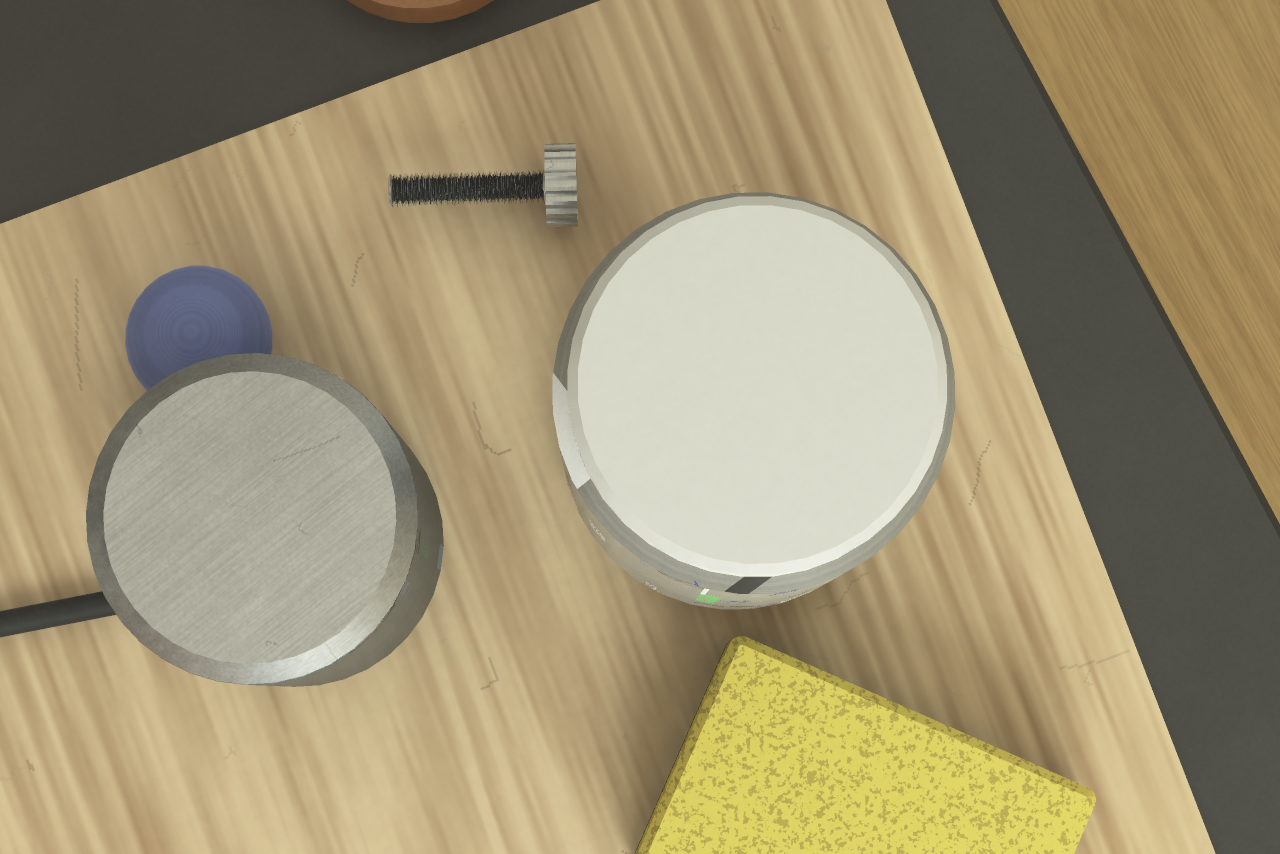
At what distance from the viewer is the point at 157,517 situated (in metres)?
0.749

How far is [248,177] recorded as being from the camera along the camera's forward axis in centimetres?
87.7

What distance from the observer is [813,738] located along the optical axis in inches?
32.92

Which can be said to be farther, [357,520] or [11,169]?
[11,169]

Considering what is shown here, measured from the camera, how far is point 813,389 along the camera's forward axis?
0.721 meters

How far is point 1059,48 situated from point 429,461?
96.5 centimetres

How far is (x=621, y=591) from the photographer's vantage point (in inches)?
34.28

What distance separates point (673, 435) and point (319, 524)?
0.255 ft

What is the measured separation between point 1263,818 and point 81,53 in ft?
1.067

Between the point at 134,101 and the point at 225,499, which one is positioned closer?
the point at 225,499

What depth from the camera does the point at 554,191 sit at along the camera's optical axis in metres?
0.858

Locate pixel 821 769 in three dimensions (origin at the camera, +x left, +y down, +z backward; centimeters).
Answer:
(-4.0, 7.6, -83.6)

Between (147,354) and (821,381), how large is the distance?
19.0 cm

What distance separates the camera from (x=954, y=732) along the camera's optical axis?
83.8 cm

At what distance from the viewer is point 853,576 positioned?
2.859 ft

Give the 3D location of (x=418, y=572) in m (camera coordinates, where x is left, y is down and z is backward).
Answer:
(0.046, 0.030, -0.785)
